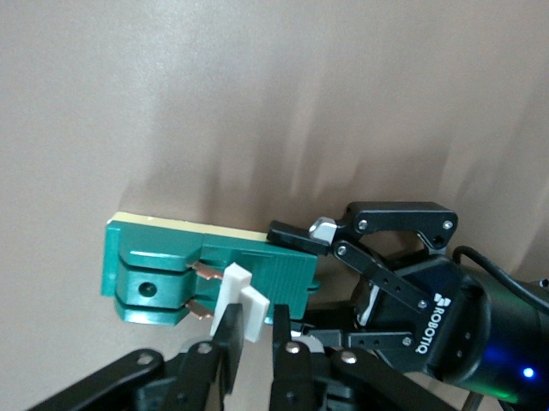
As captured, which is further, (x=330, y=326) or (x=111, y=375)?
(x=330, y=326)

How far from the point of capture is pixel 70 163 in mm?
184

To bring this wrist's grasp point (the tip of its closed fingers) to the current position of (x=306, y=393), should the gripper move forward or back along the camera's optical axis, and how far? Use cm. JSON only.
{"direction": "back", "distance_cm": 7.6}

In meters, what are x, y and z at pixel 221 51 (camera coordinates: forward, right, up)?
(0.181, -0.030, 0.085)

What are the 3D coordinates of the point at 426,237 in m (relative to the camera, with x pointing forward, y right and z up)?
(0.186, 0.084, -0.017)

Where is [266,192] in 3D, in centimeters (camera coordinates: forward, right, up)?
(20.7, -0.6, 0.9)

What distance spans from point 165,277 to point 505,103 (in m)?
0.235

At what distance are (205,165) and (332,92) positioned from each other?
8.7cm

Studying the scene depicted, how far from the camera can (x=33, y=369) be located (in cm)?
21.5

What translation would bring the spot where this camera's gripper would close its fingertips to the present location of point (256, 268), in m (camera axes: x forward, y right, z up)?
(0.022, -0.001, 0.025)

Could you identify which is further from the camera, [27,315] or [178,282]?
[27,315]

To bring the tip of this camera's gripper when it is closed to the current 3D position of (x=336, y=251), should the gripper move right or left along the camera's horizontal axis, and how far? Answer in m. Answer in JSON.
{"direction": "right", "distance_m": 0.045}

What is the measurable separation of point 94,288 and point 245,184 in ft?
0.377

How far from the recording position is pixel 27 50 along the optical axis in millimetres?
167

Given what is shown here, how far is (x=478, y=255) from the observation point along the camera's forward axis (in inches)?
7.55

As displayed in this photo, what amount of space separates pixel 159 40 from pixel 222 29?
34mm

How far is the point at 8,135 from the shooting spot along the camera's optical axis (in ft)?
0.577

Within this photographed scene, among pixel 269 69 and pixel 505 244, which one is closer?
pixel 269 69

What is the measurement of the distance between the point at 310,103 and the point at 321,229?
0.075m

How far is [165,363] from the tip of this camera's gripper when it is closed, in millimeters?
53

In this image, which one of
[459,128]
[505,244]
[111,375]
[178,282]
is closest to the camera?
[111,375]

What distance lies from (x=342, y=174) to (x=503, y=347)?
0.420 ft

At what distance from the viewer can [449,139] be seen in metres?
0.216

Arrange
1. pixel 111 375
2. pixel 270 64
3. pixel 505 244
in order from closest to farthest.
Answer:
pixel 111 375 → pixel 270 64 → pixel 505 244

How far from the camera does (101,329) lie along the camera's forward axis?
21.5cm

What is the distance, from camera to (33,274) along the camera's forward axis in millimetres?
198

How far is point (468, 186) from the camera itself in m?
0.228
